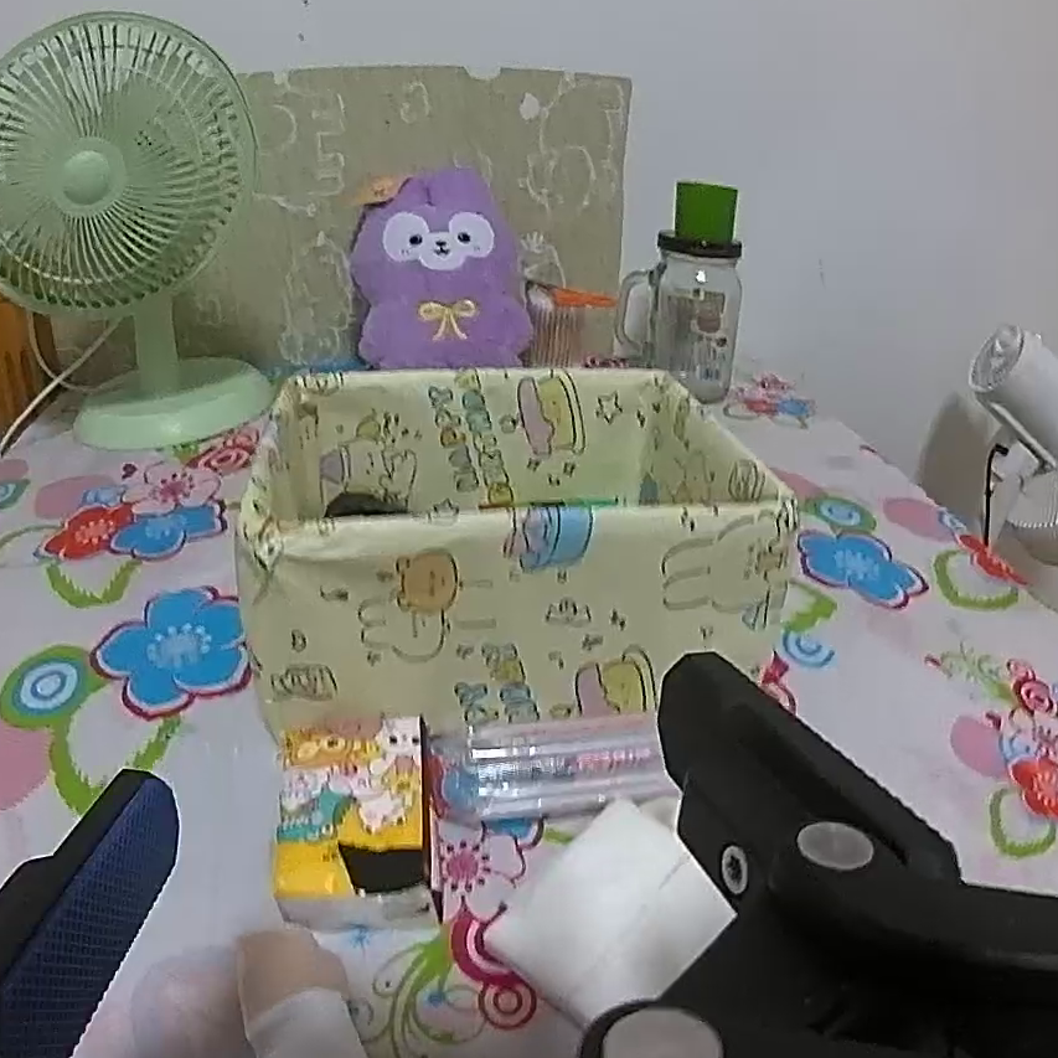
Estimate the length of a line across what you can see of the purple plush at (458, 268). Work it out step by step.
Actual size: about 13.4 cm
Opposite edges: (355, 278), (517, 263)
Size in pixels = sqrt((517 - 355)^2 + (278 - 263)^2) = 163 px
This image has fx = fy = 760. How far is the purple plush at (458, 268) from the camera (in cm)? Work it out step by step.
Distance = focal length * actual size / size in pixels = 760 * 13.4 / 163 = 62.5 cm
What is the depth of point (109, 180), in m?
0.39
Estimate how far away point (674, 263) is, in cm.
57.8
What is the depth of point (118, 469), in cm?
49.9
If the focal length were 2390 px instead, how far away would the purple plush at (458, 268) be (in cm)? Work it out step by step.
Distance = focal length * actual size / size in pixels = 2390 * 13.4 / 163 = 196.5 cm
